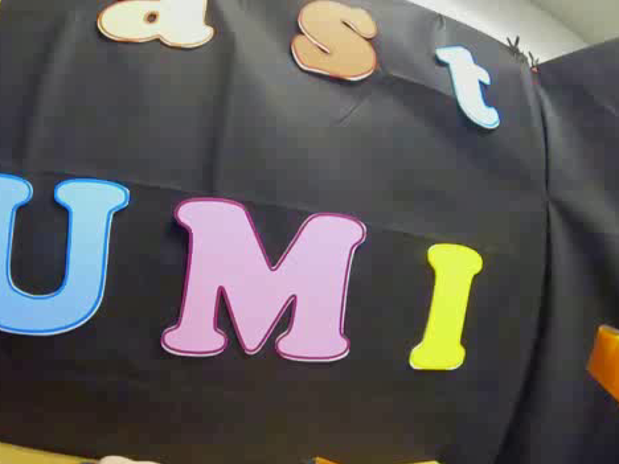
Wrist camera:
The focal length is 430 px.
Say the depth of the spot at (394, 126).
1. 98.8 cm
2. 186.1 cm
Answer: 1.
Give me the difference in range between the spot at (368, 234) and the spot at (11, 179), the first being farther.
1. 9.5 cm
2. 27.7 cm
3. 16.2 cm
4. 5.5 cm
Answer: 2.
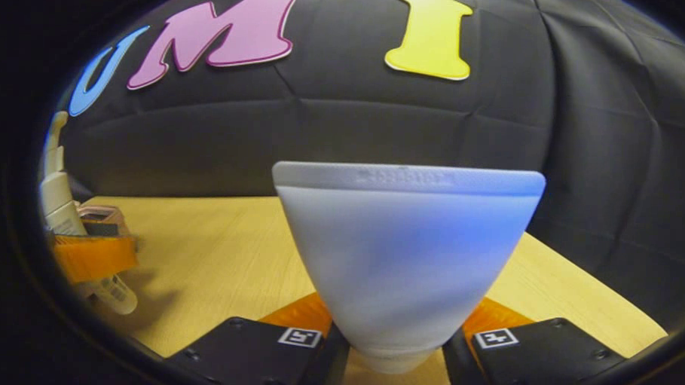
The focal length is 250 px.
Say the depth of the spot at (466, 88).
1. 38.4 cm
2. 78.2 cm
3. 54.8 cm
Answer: 1.
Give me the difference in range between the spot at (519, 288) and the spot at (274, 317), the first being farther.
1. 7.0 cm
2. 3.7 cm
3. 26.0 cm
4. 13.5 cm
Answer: 1.
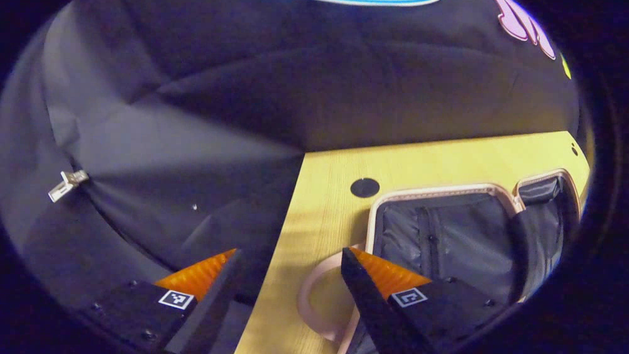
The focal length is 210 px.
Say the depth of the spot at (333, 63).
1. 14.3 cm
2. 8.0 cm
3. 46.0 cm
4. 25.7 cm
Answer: 4.
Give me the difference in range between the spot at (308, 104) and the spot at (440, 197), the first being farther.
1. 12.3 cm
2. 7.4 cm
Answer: 2.
